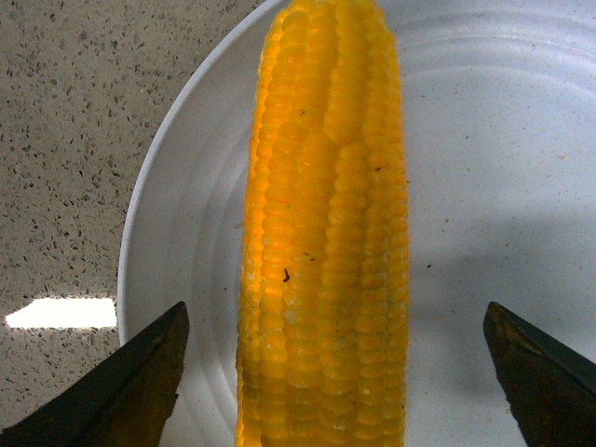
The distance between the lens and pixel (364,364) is 9 cm.
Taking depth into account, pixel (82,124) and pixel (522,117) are 16 cm apart.
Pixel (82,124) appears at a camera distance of 15 cm.
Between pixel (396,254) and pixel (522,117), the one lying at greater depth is pixel (522,117).
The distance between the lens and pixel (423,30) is 12 cm.
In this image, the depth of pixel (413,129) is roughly 12 cm.
